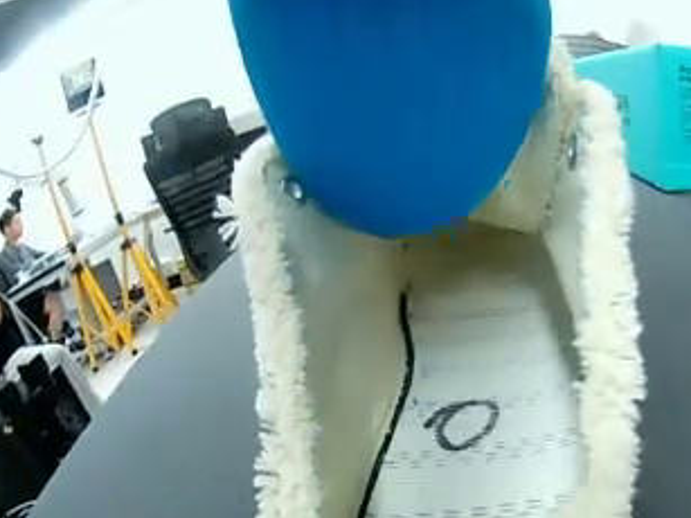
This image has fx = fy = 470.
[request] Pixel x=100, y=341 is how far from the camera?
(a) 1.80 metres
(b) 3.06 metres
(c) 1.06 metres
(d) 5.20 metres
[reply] b
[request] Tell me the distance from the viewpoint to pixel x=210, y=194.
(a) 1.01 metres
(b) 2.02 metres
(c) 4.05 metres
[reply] b
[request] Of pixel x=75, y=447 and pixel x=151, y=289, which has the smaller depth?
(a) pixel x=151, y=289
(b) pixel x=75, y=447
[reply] b
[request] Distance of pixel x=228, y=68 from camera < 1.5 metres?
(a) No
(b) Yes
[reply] a
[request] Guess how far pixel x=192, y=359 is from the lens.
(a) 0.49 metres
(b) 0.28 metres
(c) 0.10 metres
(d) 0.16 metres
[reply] b
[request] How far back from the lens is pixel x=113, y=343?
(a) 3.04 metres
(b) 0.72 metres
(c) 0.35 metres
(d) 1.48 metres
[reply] a
